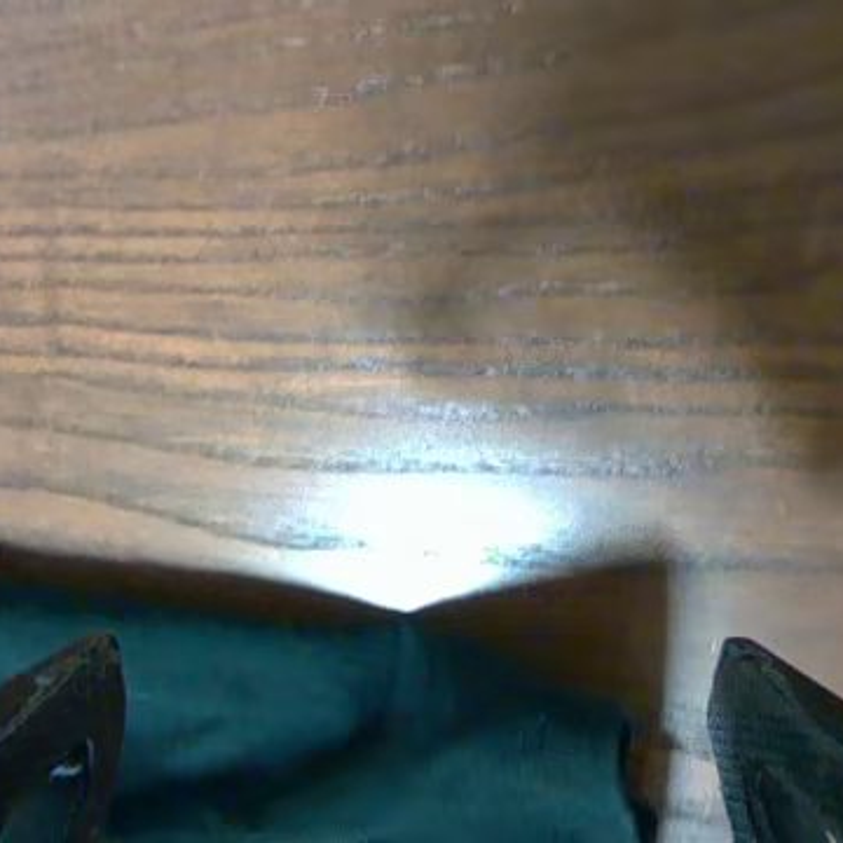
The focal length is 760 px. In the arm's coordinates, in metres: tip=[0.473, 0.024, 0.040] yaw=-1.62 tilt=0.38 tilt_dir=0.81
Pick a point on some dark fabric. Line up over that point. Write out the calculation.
Dark fabric: pixel (359, 734)
Spot straight below the gripper: (495, 557)
Gap right in the picture ≈ -0.026 m
Gap up in the picture ≈ -0.039 m
Picture right, in the arm's axes = (cos(yaw), sin(yaw)) = (cos(-1.62), sin(-1.62)) = (-0.049, -0.999)
Picture up, in the arm's axes = (-sin(yaw), cos(yaw)) = (0.999, -0.049)
Move = gap right × picture right + gap up × picture up = -0.026 × (-0.049, -0.999) + (-0.039) × (0.999, -0.049) = (-0.038, 0.028) m
Target = tip + move = (0.473, 0.024) + (-0.038, 0.028) = (0.435, 0.052) m
Length of the move = √((-0.038)² + 0.028²) = 0.047 m
Already lined up (within 0.02 m)? 0.047 ≥ 0.02, so no
